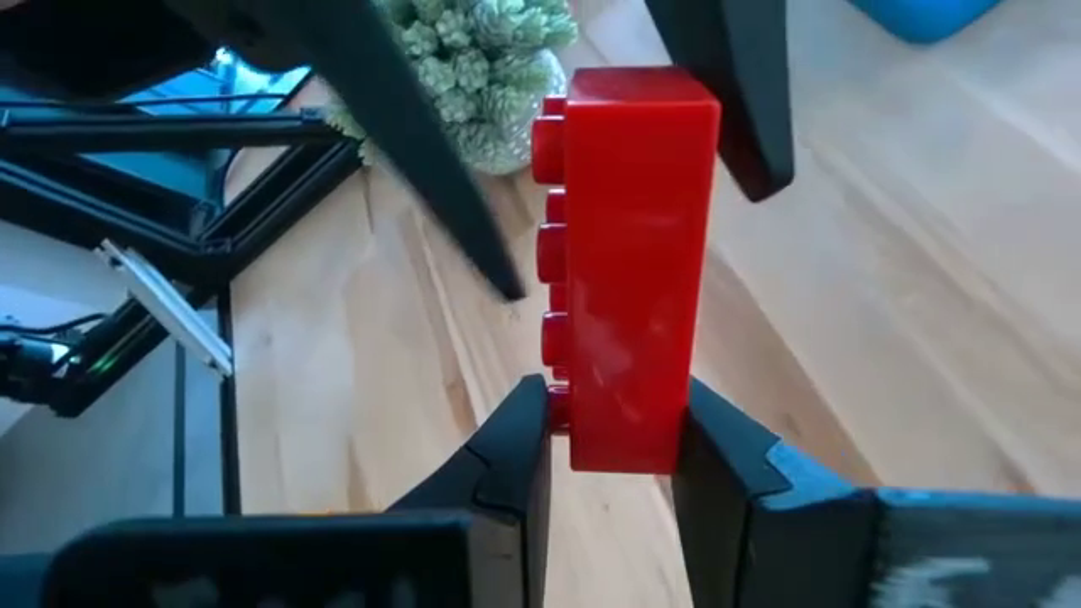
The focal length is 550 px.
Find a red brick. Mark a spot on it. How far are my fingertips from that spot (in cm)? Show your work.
Where the fingertips would meet: at (602, 399), depth ≈ 10.9 cm
Red brick: at (629, 260), depth ≈ 7.7 cm
Ahead = object depth - fingertip depth = 7.7 - 10.9 = -3.2 cm
Right of the fingertips ≈ 0.1 cm
Down from the fingertips ≈ -2.5 cm
Distance = sqrt(ahead^2 + right^2 + down^2) = sqrt((-3.2)^2 + 0.1^2 + (-2.5)^2) = 4.1 cm
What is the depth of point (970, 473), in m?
0.208
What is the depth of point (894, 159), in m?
0.259
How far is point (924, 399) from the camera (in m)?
0.223
